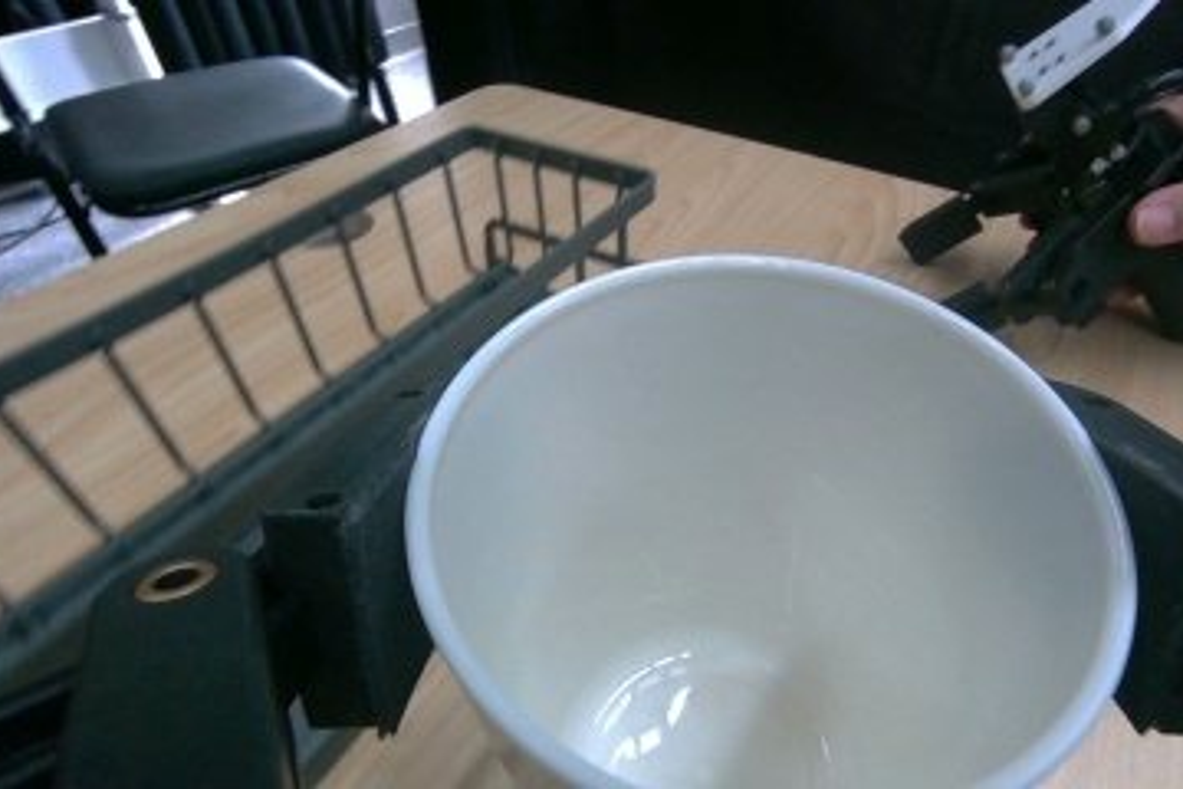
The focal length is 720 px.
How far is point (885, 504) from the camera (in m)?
0.10
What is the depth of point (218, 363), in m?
0.34
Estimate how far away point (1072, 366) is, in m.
0.34
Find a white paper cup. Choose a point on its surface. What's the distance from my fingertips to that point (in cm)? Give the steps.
Where the fingertips would meet: at (734, 442), depth ≈ 11.4 cm
White paper cup: at (767, 530), depth ≈ 11.8 cm
Ahead = object depth − fingertip depth = 11.8 − 11.4 = 0.4 cm
Right of the fingertips ≈ 0.6 cm
Down from the fingertips ≈ 1.5 cm
Distance = √(ahead² + right² + down²) = √(0.4² + 0.6² + 1.5²) = 1.7 cm
